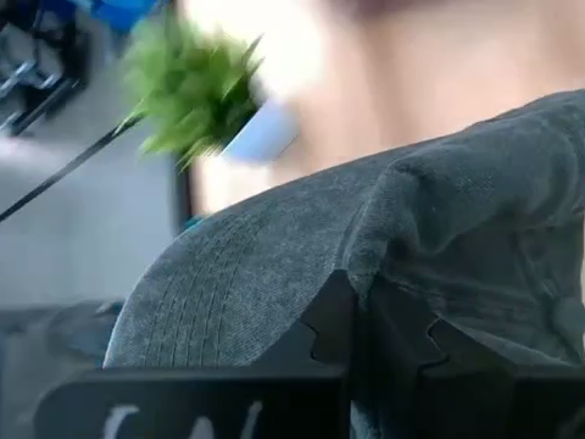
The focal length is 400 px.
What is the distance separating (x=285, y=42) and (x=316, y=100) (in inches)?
3.60

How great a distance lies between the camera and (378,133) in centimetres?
34.7

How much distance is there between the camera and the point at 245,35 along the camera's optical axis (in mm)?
482

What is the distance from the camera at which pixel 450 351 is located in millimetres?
61

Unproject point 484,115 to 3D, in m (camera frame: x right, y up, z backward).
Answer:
(0.147, 0.080, -0.292)

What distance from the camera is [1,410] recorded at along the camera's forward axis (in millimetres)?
2288

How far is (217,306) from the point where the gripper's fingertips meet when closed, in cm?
4.5

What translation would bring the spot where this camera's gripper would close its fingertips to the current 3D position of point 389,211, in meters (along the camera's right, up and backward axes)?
(0.009, 0.022, -0.001)

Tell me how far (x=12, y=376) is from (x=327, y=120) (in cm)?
275.2

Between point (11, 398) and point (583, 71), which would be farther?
point (11, 398)

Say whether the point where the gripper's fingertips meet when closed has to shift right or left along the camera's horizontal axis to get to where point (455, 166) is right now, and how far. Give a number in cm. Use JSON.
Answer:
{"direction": "right", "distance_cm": 3.3}

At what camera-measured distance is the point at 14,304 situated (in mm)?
2996

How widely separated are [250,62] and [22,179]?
12.157ft

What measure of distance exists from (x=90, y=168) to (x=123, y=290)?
94.8 centimetres

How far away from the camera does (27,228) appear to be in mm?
3089

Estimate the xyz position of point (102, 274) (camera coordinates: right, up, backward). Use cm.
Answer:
(-106.8, -31.5, -230.9)

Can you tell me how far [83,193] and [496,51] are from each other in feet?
9.147

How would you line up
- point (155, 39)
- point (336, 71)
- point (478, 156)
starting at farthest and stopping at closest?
point (336, 71) → point (155, 39) → point (478, 156)

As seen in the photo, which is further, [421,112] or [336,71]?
[336,71]

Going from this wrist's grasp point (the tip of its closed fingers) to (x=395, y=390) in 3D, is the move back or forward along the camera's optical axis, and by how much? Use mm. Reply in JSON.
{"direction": "back", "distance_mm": 37}

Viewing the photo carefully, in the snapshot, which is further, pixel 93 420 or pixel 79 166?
pixel 79 166

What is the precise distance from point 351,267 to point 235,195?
359mm

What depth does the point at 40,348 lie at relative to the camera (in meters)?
2.469

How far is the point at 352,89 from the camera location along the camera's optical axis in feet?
1.219

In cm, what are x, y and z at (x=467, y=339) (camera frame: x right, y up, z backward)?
(3.0, -2.0, -6.4)

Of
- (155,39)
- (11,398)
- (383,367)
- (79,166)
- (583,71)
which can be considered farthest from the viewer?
(79,166)

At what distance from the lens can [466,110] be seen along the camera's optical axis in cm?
30.1
